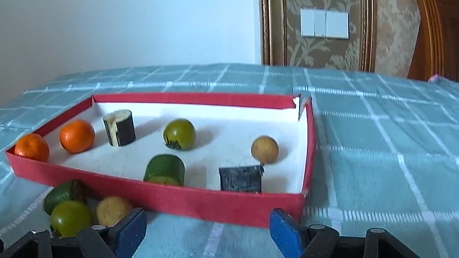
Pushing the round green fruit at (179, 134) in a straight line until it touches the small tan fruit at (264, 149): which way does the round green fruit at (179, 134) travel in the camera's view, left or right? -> right
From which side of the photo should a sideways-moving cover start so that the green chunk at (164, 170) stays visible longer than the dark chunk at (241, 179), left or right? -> right
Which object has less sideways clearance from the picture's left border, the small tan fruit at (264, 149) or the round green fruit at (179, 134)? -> the round green fruit
